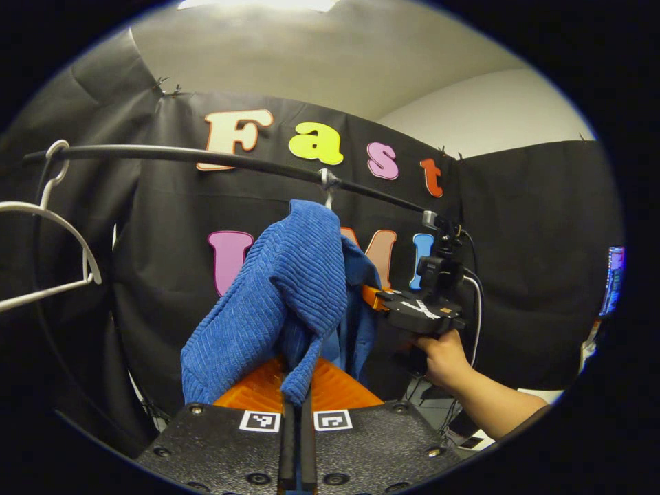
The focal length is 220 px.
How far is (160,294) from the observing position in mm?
498

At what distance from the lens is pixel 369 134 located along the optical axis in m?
0.902

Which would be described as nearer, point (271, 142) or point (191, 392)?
point (191, 392)

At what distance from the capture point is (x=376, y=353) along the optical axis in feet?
2.689

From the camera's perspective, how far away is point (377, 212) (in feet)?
2.861

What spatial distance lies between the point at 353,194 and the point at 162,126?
0.793 metres

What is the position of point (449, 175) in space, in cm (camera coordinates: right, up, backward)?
(79.0, 51.7, -120.0)

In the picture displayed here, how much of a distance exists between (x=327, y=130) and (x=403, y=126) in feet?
5.203

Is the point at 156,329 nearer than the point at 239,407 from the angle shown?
No

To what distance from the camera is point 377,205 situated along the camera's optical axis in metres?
0.877

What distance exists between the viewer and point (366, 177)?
34.28 inches

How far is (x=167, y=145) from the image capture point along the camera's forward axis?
20.23 inches

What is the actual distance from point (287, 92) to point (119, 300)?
218.7cm

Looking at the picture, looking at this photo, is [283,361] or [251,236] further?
[251,236]

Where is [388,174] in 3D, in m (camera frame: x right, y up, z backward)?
(0.278, 0.373, -0.936)

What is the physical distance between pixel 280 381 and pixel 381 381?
1048 millimetres

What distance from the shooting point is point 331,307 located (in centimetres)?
12.9

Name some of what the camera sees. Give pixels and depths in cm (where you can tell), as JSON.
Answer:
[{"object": "black rail", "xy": [187, 154]}, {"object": "blue corduroy shirt", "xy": [283, 289], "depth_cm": 11.7}]
